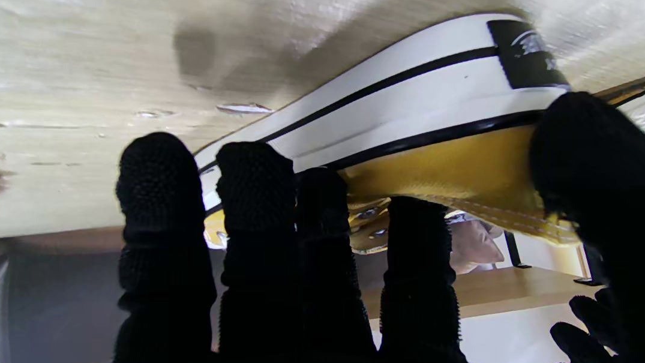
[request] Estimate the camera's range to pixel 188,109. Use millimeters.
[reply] 115 mm.
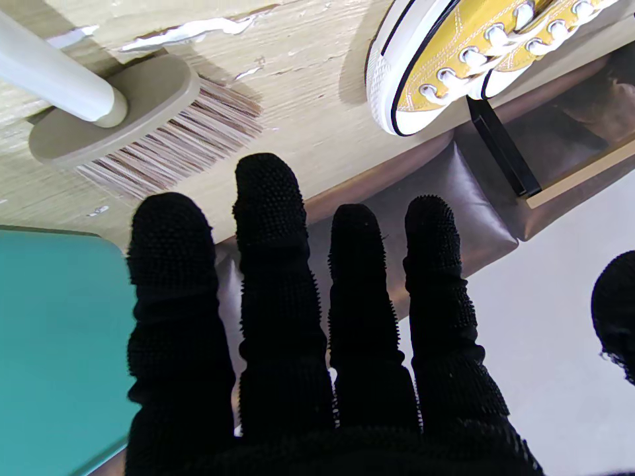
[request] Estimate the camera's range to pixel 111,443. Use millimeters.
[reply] 201 mm.
